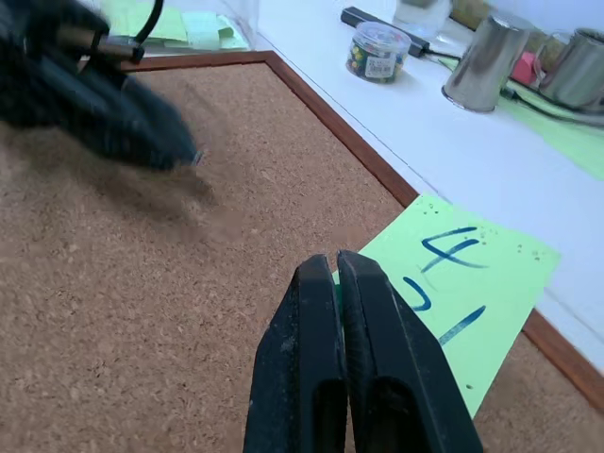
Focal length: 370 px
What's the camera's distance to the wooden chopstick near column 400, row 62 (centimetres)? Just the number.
no wooden chopstick in view
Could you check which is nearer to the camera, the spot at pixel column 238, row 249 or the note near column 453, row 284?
note near column 453, row 284
